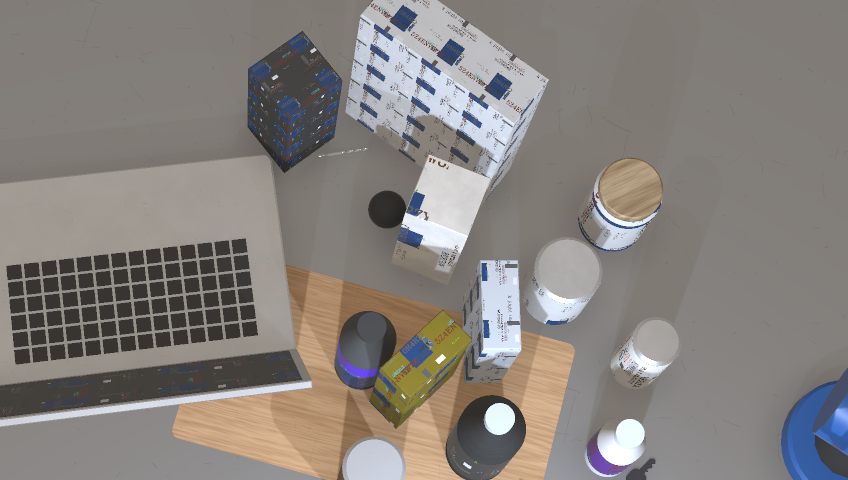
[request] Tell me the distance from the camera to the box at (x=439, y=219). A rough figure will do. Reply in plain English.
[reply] 2.0m, roughly.
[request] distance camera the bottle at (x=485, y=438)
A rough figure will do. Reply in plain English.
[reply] 2.0m.
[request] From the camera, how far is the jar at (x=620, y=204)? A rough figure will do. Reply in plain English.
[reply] I'd estimate 2.1m.
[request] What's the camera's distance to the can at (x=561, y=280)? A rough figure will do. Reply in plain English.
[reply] Close to 2.1m.
